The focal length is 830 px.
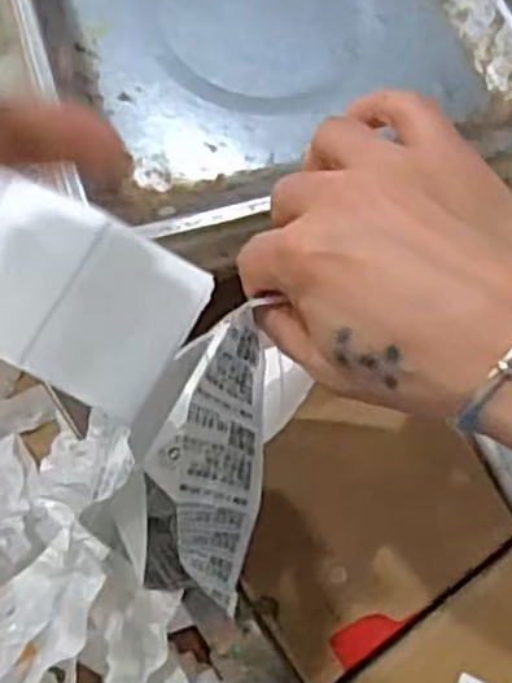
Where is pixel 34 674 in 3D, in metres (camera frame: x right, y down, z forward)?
(-0.270, 0.398, 1.052)

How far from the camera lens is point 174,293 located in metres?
0.283

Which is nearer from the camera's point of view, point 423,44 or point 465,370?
point 465,370

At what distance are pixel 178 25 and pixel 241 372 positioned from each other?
20.5cm

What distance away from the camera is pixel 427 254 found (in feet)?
0.766

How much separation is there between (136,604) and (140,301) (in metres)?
0.870

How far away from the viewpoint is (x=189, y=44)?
0.411m

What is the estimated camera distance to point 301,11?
429 millimetres

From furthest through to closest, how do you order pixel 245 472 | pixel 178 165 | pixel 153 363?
1. pixel 178 165
2. pixel 245 472
3. pixel 153 363

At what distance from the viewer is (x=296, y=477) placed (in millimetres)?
445

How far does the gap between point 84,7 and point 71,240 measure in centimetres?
18.8

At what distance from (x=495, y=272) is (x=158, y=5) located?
271 millimetres

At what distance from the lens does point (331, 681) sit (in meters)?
0.424

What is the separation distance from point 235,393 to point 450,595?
19.1 centimetres

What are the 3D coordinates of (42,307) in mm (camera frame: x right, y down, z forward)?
(-71, -11, 272)

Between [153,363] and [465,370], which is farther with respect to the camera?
[153,363]

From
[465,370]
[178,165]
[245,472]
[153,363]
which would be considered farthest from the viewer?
[178,165]

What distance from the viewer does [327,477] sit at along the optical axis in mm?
444

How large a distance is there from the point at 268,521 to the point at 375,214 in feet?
0.790

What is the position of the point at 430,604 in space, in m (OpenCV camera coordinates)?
(0.085, 0.128, 0.439)

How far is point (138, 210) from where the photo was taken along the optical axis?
1.202ft

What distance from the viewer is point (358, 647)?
0.430 m
